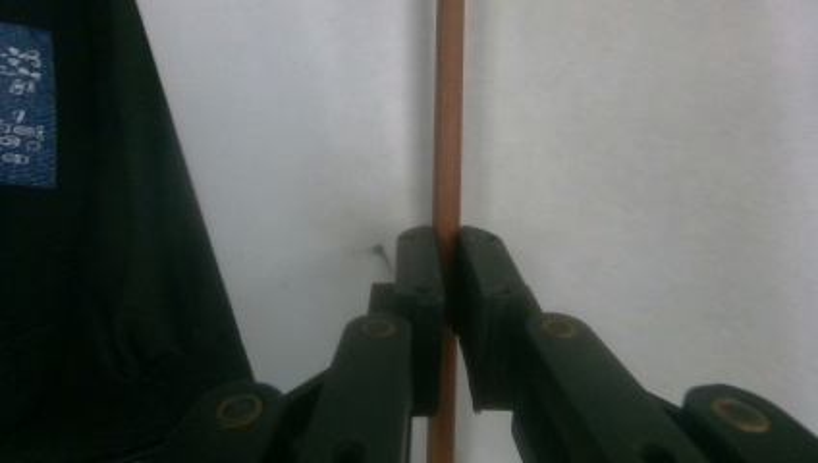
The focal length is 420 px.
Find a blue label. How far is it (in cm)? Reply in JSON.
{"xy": [26, 54], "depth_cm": 13.2}
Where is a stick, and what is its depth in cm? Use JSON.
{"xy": [446, 242], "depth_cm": 9.7}
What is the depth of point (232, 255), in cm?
11.9
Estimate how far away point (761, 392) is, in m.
0.127
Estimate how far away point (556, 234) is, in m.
0.120
